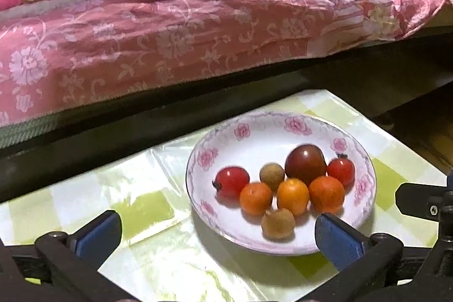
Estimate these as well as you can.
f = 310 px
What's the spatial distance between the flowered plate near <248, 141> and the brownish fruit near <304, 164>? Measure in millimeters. 85 mm
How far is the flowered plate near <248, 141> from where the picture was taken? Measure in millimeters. 353 mm
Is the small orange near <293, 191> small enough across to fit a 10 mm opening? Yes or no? no
